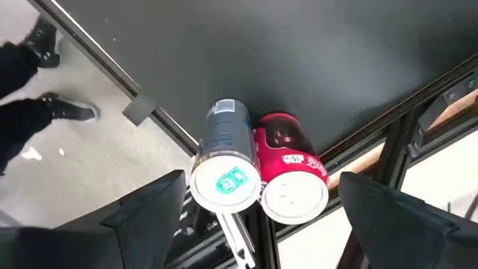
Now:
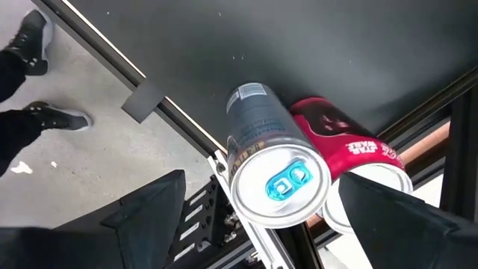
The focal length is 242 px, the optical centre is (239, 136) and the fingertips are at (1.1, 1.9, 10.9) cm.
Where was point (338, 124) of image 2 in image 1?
[284, 139]
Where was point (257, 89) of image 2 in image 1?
[229, 106]
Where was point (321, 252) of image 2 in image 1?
[281, 244]
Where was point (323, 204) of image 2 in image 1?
[258, 199]
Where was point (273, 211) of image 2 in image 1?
[221, 200]
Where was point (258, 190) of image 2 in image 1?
[211, 184]
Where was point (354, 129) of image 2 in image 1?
[295, 144]
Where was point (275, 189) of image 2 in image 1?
[222, 185]
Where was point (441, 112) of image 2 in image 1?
[381, 131]
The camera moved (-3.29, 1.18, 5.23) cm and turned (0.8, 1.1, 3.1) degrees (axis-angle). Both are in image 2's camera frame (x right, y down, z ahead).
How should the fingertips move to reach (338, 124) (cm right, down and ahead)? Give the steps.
In image 1: (284, 139)
Lens distortion: small
With the camera's turn undone = (284, 139) rotated by (-0.8, -1.1, -3.1) degrees = (279, 140)
Disparity in x = 279 - 338 = -59 px
Pixels from centre = 279 - 239 = 40 px
Depth = (focal length * move right - pixels from centre * move ahead) / disparity = (242 * (-3.29) - 40 * 5.23) / (-59) = (-796.18 - 209.2) / (-59) = -1005.38 / (-59) = 17.0 cm
Right of the camera = (x - centre x) * depth / focal length = (338 - 239) * 17.0 / 242 = 7.0 cm
Down from the camera = (y - centre y) * depth / focal length = (124 - 136) * 17.0 / 242 = -0.8 cm
Offset = (right, down, depth) - fingertips = (7.0, -0.8, 17.0) - (1.1, 1.9, 10.9) = (5.9, -2.7, 6.1) cm
Between the fingers? no
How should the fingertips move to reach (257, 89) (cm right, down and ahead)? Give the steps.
In image 1: (229, 106)
Lens distortion: small
With the camera's turn undone = (229, 106) rotated by (-0.8, -1.1, -3.1) degrees = (223, 110)
Disparity in x = 223 - 257 = -34 px
Pixels from centre = 223 - 239 = -16 px
Depth = (focal length * move right - pixels from centre * move ahead) / disparity = (242 * (-3.29) - (-16) * 5.23) / (-34) = (-796.18 - (-83.68)) / (-34) = -712.5 / (-34) = 21.0 cm
Right of the camera = (x - centre x) * depth / focal length = (257 - 239) * 21.0 / 242 = 1.6 cm
Down from the camera = (y - centre y) * depth / focal length = (89 - 136) * 21.0 / 242 = -4.1 cm
Offset = (right, down, depth) - fingertips = (1.6, -4.1, 21.0) - (1.1, 1.9, 10.9) = (0.5, -6.0, 10.1) cm
Between the fingers? no
